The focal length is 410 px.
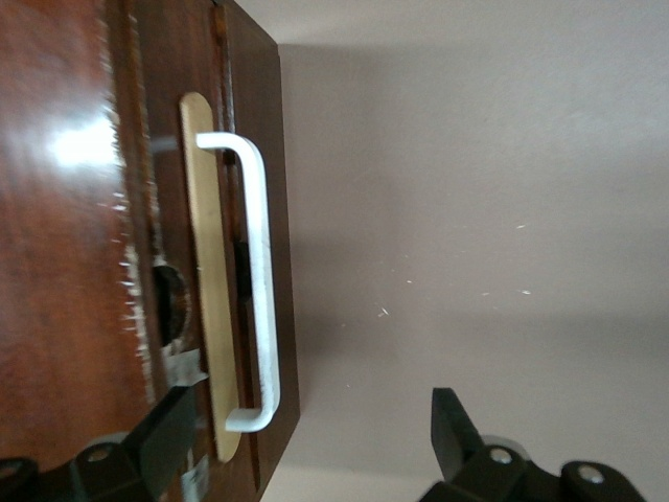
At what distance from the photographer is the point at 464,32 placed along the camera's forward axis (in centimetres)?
31.4

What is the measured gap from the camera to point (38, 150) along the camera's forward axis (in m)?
0.162

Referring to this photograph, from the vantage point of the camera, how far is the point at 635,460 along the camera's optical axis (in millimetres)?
347

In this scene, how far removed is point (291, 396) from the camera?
0.375 meters

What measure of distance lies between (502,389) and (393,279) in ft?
0.452

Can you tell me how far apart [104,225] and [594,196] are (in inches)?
13.25

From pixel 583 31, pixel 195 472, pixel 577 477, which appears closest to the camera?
pixel 577 477

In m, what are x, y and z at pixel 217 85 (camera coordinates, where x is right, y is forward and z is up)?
(-0.069, 0.231, 0.098)

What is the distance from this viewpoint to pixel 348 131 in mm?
345

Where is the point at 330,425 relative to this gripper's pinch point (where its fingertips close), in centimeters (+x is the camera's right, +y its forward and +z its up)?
(0.3, 23.5, -10.5)

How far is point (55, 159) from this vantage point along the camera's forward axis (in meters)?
0.161

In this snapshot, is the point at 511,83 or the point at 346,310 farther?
the point at 346,310

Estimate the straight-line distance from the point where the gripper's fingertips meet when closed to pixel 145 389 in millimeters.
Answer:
74

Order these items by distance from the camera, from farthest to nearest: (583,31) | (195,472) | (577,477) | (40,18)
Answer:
(583,31), (195,472), (40,18), (577,477)

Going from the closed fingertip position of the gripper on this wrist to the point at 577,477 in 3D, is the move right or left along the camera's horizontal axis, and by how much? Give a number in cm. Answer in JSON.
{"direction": "right", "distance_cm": 6.8}

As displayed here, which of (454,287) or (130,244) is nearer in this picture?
(130,244)

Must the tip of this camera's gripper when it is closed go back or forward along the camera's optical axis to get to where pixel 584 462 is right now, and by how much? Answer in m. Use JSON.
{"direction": "back", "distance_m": 0.063}

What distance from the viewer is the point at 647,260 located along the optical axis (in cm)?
31.8

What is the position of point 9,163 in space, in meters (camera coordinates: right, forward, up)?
(-0.135, 0.166, 0.038)

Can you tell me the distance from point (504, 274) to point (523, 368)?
0.086m

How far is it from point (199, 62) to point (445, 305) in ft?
0.870

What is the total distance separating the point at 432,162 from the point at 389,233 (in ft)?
0.228

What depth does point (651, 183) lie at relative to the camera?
30.8 centimetres

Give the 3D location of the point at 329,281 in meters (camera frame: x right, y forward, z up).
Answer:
(-0.007, 0.373, -0.024)

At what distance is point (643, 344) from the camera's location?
329mm

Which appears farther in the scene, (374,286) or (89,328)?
(374,286)

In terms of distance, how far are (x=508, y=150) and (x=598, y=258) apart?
114 millimetres
